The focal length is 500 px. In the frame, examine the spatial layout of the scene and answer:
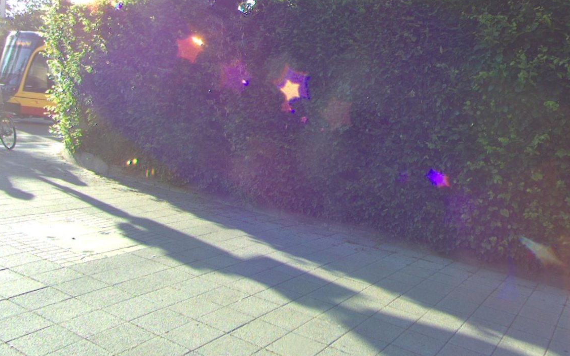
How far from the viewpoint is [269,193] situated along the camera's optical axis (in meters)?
7.03

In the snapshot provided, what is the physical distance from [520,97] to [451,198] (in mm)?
1286

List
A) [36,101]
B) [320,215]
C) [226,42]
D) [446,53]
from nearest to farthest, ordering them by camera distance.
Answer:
[446,53] → [320,215] → [226,42] → [36,101]

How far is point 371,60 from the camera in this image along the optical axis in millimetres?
5714

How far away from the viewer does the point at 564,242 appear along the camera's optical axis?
461cm

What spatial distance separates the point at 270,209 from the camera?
7.00 meters

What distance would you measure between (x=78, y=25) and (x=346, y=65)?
18.2ft

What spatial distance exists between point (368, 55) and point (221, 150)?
317 cm

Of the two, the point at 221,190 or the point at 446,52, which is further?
the point at 221,190

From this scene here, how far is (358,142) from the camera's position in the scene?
5986 millimetres

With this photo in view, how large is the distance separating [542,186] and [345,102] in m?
2.41

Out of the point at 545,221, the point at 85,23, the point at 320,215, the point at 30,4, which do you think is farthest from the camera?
the point at 30,4

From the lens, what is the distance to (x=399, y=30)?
549cm

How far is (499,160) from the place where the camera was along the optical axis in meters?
5.00

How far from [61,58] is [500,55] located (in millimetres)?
8530

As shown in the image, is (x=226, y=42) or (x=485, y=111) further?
(x=226, y=42)

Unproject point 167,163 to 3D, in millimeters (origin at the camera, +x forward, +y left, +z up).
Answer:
(8031, 1800, 229)

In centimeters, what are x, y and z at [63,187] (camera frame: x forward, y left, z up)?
(773, 320, -12)

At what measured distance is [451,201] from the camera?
17.7 ft

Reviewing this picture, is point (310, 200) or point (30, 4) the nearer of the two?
point (310, 200)

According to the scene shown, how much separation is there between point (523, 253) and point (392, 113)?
2.02m

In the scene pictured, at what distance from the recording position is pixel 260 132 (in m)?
6.74

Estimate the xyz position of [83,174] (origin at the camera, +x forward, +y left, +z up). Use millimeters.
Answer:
(9082, 3437, 73)
